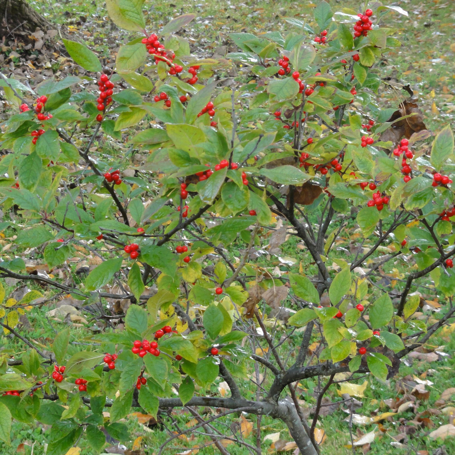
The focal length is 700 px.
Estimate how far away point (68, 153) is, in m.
1.019
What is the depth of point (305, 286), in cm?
103.0
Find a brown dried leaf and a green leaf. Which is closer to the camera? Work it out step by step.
Brown dried leaf: at (275, 296), depth ≈ 110.0 cm
Green leaf: at (286, 175), depth ≈ 86.5 cm
Compare the depths: 86.5 < 110.0
Answer: green leaf
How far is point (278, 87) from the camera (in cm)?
97.5
